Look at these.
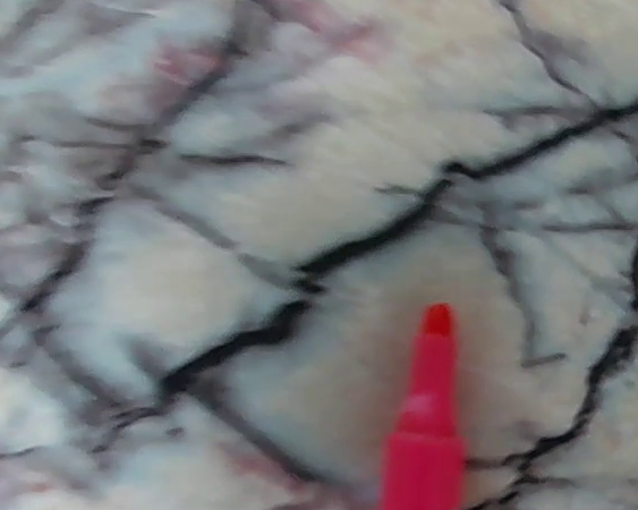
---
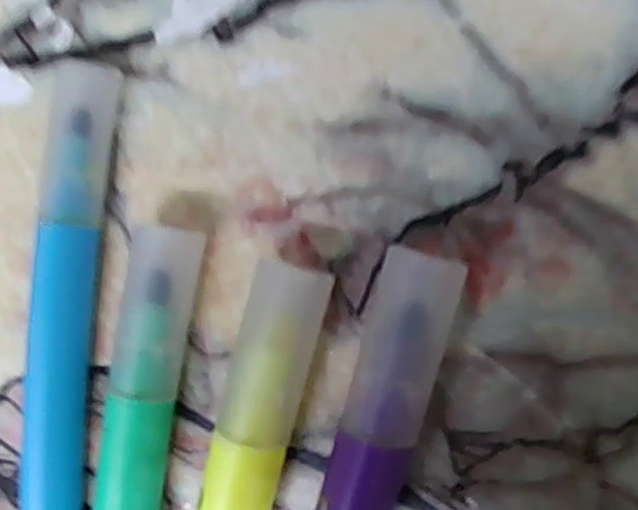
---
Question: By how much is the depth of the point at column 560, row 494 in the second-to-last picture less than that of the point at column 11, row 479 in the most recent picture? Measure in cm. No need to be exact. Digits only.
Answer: 3

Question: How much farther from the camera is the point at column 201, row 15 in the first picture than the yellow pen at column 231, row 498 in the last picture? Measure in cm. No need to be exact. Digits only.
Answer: 3

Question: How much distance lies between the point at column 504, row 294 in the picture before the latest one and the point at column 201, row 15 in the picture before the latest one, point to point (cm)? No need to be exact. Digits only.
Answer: 9

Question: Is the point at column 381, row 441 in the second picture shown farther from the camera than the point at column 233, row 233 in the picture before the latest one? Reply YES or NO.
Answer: NO

